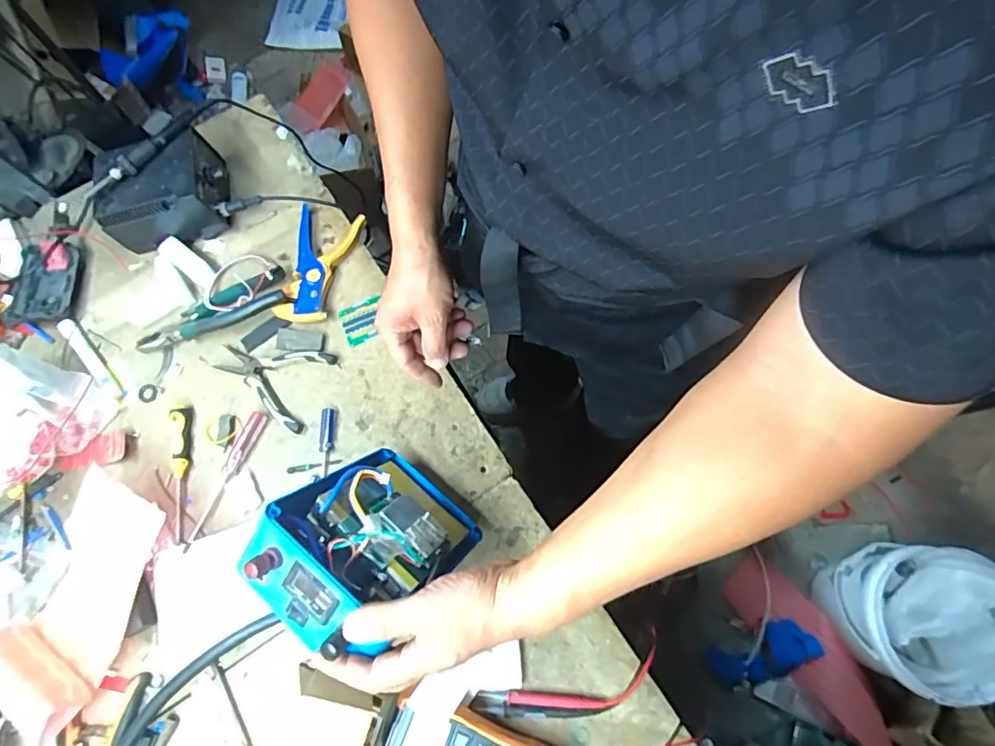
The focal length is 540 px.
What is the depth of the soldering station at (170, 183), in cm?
72.8
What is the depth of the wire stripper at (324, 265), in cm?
71.5
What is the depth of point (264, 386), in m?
0.671
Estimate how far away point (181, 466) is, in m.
0.637
